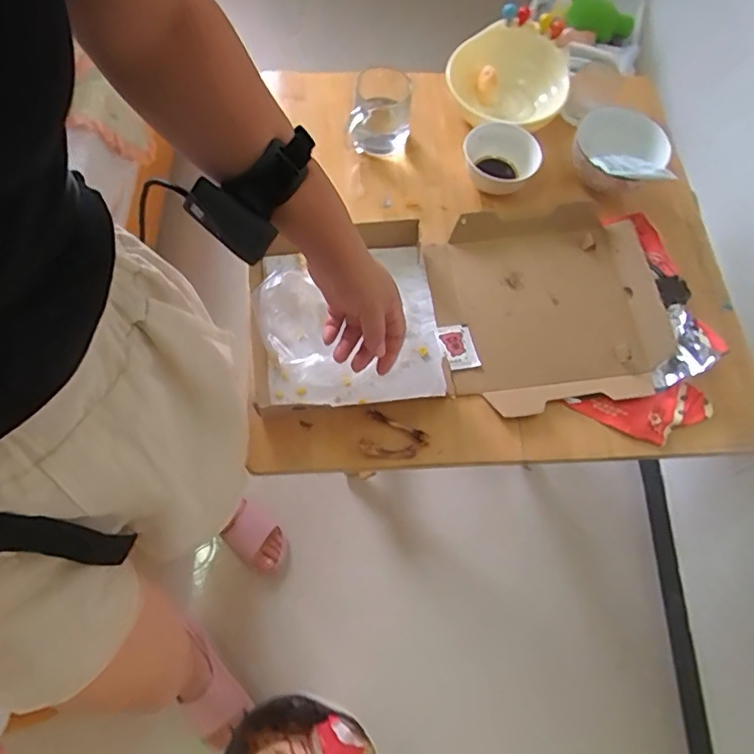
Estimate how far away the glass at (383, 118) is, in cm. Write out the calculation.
Edge pixels: (379, 67), (379, 158)
Real span: about 13.6 cm
Span in pixels = 158 - 67 = 91 px
Focal length: about 560 px
Depth = focal length * real span / span in pixels = 560 * 13.6 / 91 = 83.7 cm
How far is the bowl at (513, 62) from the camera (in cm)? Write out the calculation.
Edge pixels: (445, 75), (570, 76)
Real span: about 20.1 cm
Span in pixels = sqrt((570 - 445)^2 + (76 - 75)^2) = 125 px
Depth = focal length * real span / span in pixels = 560 * 20.1 / 125 = 90.0 cm
